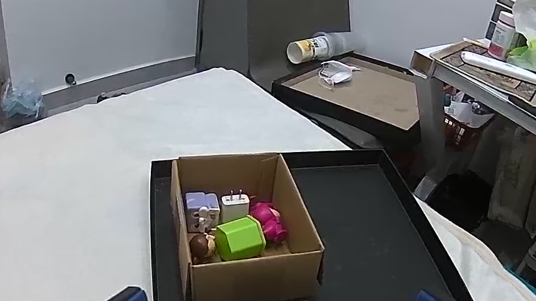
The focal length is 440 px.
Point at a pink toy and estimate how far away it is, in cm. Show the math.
Location: (269, 219)
Edge pixels: (257, 200), (281, 243)
Size in the image = sqrt((281 - 257)^2 + (243 - 200)^2) = 49 px
Actual size: about 7.1 cm
Depth = focal length * actual size / size in the image = 440 * 7.1 / 49 = 63.8 cm
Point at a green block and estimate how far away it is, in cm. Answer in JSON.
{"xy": [239, 238], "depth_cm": 55.9}
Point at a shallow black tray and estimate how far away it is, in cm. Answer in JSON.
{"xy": [364, 248], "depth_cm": 65.1}
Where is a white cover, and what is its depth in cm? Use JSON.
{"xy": [22, 217], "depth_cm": 60.2}
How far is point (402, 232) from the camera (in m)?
0.690
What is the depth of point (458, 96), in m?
1.035
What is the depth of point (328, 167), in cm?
78.9
